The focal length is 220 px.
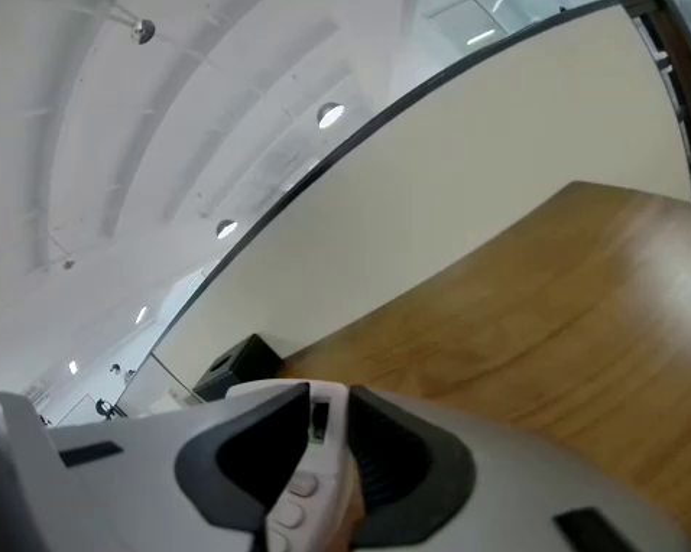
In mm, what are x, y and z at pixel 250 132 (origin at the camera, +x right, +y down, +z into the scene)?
(-1685, -2642, 3336)

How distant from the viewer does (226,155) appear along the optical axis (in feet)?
11.47

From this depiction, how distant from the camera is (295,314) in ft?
1.49

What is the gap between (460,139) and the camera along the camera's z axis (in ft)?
0.95

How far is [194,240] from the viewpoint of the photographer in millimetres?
4538

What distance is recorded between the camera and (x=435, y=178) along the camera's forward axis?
319 millimetres

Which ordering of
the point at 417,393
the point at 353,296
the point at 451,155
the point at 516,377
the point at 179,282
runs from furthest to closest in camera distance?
1. the point at 179,282
2. the point at 353,296
3. the point at 451,155
4. the point at 417,393
5. the point at 516,377

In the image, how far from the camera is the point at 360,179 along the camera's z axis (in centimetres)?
33.5

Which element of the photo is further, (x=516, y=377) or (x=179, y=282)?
(x=179, y=282)

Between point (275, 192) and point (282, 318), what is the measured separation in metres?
4.66

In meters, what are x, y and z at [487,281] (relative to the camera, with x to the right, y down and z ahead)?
(0.196, 0.007, 0.275)

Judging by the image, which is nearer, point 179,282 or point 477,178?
point 477,178

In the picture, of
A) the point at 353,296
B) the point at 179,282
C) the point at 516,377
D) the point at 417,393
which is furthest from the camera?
the point at 179,282

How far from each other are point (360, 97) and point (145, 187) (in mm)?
4292

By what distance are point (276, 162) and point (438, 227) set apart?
176.44 inches

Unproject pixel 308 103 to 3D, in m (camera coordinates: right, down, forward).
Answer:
(-0.632, -3.220, 3.397)

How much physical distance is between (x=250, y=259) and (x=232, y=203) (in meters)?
4.78

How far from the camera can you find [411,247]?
369 millimetres

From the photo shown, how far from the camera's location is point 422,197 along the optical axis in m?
0.33

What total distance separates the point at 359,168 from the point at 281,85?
4.10 metres

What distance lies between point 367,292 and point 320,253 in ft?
0.38

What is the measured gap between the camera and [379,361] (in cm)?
29.4

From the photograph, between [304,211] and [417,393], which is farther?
[304,211]
